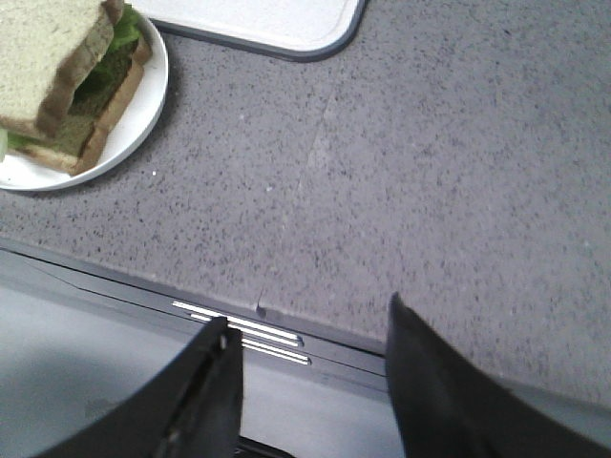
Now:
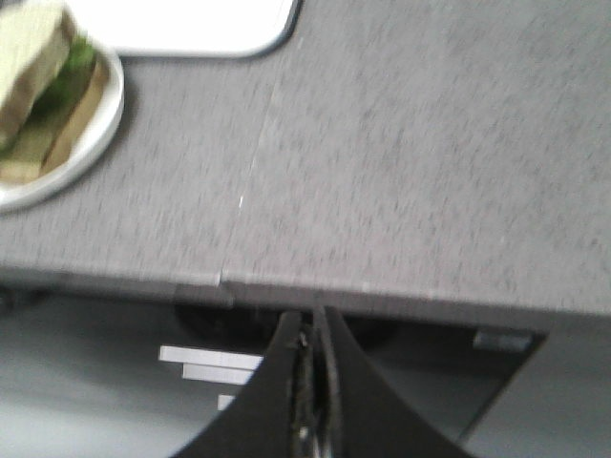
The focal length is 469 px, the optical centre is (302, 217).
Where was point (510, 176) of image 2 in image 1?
[559, 253]
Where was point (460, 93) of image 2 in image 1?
[524, 145]
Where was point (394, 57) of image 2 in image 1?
[461, 88]
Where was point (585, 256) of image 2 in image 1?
out of view
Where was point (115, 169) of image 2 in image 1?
[156, 165]
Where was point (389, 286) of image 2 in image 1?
hidden
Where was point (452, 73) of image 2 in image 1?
[519, 120]
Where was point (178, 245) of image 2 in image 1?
[216, 266]
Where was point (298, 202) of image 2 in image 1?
[342, 240]
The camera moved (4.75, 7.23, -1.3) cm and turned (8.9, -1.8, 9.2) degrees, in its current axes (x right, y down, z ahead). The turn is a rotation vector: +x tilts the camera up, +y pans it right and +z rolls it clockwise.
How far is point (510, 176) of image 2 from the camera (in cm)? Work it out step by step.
Match in image 1: (559, 253)
Lens distortion: small
Without the rotation = (559, 253) rotated by (-8.9, 1.8, -9.2) degrees = (592, 284)
Disparity in y = 284 − 176 = 108 px
Pixels from centre = 284 − 217 = 67 px
Depth = (focal length × move down − pixels from centre × move ahead) ÷ disparity = (469 × 7.23 − 67 × (-1.3)) ÷ 108 = (3390.87 − (-87.1)) ÷ 108 = 3477.97 ÷ 108 = 32.2 cm
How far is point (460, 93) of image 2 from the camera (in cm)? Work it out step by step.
Match in image 1: (524, 145)
Lens distortion: small
Without the rotation = (524, 145) rotated by (-8.9, 1.8, -9.2) degrees = (530, 182)
Disparity in y = 182 − 93 = 89 px
Pixels from centre = 182 − 217 = -35 px
Depth = (focal length × move down − pixels from centre × move ahead) ÷ disparity = (469 × 7.23 − (-35) × (-1.3)) ÷ 89 = (3390.87 − 45.5) ÷ 89 = 3345.37 ÷ 89 = 37.6 cm
